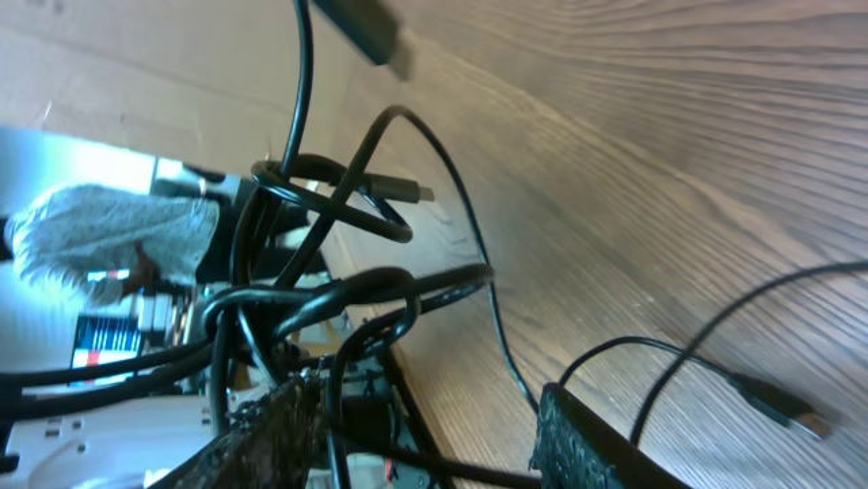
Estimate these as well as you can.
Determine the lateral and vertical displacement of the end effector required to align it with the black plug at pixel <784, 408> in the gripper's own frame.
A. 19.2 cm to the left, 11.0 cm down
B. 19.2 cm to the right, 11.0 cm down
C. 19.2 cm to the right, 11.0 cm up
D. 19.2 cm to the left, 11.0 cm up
B

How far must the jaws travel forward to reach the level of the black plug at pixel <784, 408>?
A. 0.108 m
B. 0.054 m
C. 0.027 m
A

